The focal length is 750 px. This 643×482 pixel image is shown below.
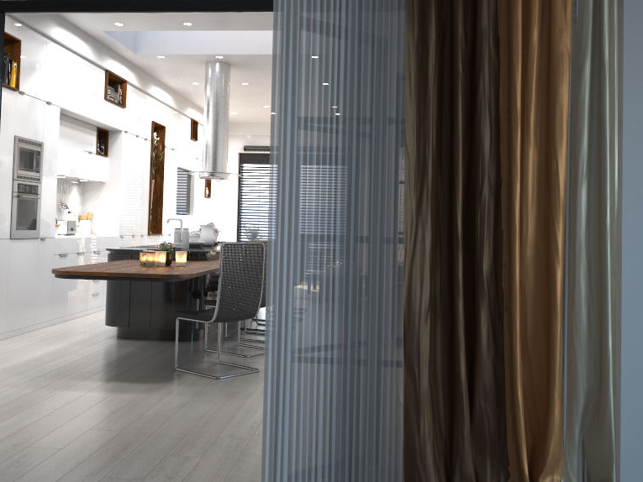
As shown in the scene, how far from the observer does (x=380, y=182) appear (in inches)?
115

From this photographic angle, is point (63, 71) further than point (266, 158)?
No

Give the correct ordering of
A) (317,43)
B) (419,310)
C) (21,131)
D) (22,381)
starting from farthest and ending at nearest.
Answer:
(21,131)
(22,381)
(317,43)
(419,310)

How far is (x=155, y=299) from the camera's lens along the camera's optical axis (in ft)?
23.4

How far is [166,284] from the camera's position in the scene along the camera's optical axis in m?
7.13

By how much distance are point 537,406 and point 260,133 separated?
1348 cm

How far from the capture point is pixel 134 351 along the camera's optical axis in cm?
665

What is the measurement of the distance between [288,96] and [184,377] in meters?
3.22

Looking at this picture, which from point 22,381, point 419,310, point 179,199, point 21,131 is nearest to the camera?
point 419,310

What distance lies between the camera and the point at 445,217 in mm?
2847

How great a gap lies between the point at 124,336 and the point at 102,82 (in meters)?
3.59

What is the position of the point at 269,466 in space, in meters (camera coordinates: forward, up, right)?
(3.01, -0.89, -0.21)

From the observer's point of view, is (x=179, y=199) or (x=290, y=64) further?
(x=179, y=199)

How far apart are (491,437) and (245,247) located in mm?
3225

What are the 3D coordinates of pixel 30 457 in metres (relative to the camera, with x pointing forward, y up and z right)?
(3.64, -1.04, -1.41)

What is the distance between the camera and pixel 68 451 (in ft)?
12.3

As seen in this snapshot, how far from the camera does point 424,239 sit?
9.14 ft

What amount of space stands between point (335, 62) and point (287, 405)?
1.37 m

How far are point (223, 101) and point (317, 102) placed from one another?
7.25 m

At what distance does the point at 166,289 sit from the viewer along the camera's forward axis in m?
7.13

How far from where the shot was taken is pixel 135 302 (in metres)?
7.16

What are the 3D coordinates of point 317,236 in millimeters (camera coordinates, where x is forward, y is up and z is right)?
(2980, 19, -17)
